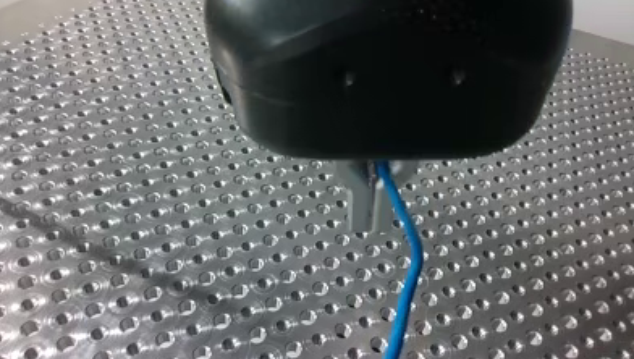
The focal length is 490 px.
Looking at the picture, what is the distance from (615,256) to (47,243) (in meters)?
0.355

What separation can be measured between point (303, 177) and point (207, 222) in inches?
2.97

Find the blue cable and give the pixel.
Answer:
[409,275]

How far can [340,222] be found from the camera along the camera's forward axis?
12.53 inches

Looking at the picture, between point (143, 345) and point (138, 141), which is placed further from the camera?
point (138, 141)

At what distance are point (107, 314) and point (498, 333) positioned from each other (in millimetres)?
209

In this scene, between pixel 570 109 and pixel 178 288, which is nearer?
pixel 178 288

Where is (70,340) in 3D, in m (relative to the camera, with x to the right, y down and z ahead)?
(-0.119, 0.078, 0.239)

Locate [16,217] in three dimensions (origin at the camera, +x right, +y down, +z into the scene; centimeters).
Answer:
(-17.3, 2.2, 29.0)

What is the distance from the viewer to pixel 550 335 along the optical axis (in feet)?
0.895

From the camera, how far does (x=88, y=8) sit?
1.596 feet

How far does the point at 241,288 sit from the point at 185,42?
0.277m

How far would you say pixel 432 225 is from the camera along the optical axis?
0.325 m

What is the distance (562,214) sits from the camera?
0.349m

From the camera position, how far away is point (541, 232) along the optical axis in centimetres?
33.3

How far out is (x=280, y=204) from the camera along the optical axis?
326 mm

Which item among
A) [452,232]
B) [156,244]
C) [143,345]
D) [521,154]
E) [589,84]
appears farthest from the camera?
[589,84]

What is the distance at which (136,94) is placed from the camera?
1.292 feet
